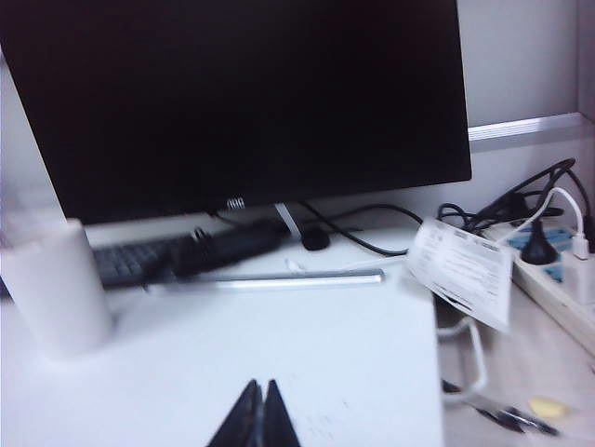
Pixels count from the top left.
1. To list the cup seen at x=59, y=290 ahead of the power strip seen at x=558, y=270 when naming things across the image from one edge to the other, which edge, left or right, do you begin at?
left
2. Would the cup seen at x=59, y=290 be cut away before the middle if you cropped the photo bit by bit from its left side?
yes
